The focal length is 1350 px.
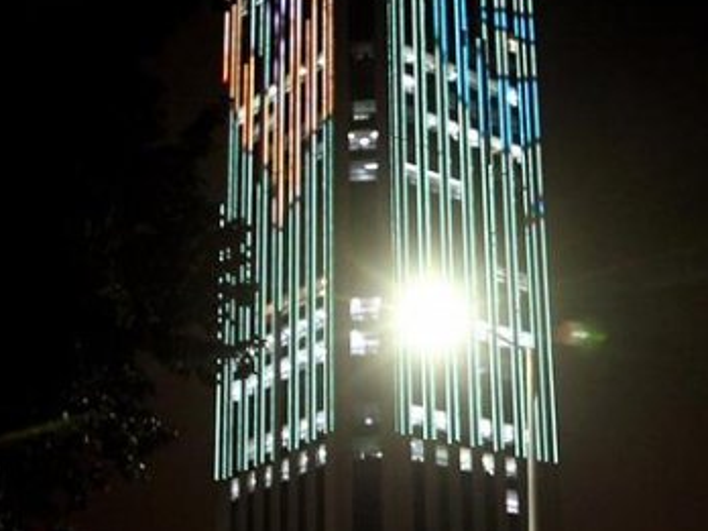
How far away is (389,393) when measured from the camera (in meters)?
64.2

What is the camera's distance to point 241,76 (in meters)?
72.9

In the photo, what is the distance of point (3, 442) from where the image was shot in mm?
13232

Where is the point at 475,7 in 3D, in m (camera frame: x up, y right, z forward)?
(13.51, 6.33, 70.31)

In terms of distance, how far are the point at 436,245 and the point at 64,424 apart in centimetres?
5296

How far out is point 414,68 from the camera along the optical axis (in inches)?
2711

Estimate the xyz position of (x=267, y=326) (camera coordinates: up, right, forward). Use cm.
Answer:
(-315, -446, 6979)

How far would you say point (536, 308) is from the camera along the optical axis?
68.1m

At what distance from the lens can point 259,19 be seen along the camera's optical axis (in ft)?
240

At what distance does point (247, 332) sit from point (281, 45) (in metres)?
15.9

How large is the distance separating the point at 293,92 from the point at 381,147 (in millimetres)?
6254

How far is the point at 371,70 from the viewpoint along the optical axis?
69.5m

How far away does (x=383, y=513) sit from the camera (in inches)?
2538

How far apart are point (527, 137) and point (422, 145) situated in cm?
608

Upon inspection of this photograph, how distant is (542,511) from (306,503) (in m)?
11.8

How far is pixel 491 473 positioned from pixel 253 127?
22411 millimetres

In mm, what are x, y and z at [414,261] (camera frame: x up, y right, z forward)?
(197, 2910, 65385)

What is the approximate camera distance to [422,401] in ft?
212
